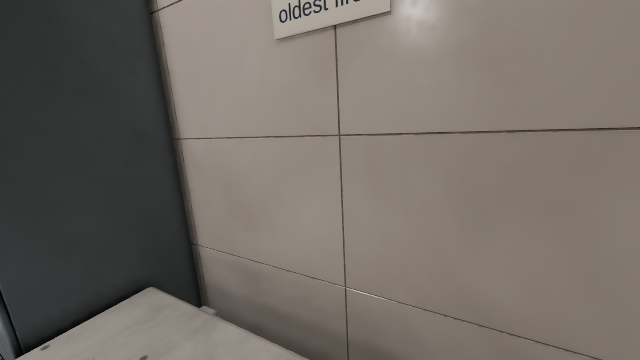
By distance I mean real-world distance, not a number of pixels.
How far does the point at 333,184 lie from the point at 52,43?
22.77 inches

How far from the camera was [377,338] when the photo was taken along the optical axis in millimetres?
515

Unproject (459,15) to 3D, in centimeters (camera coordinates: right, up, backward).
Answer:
(17.9, 21.1, -34.0)

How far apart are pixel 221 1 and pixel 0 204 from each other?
1.729ft

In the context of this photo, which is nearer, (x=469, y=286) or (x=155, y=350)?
(x=469, y=286)

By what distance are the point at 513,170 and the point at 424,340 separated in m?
0.325

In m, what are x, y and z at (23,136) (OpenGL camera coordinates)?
(-0.518, 0.076, -0.463)

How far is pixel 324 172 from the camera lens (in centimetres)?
49.2

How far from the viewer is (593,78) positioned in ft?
0.962

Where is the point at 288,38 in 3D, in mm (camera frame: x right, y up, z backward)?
(-56, 250, -468)

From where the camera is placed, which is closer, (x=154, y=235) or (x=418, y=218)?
(x=418, y=218)

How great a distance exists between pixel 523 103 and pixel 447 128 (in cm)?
8.8

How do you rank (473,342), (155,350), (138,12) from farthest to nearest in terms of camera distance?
(138,12) → (155,350) → (473,342)

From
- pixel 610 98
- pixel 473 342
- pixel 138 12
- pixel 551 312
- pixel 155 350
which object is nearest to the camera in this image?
pixel 610 98

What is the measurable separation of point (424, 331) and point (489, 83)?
1.339 ft

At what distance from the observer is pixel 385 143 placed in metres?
0.424

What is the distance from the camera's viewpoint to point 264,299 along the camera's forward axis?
658mm

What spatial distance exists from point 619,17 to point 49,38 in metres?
0.835

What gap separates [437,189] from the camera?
0.400 metres

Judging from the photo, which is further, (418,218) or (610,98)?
(418,218)

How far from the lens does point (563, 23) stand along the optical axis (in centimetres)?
29.6

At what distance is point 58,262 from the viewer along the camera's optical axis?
0.514 metres

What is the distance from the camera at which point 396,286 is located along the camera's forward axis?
18.49 inches
